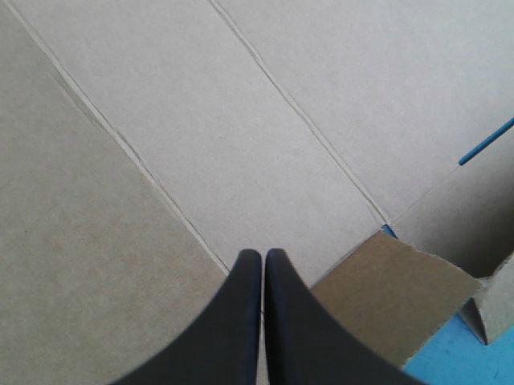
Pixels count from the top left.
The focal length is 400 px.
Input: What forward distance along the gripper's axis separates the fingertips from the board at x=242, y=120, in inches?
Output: 5.8 inches.
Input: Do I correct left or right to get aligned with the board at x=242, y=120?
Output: Left.
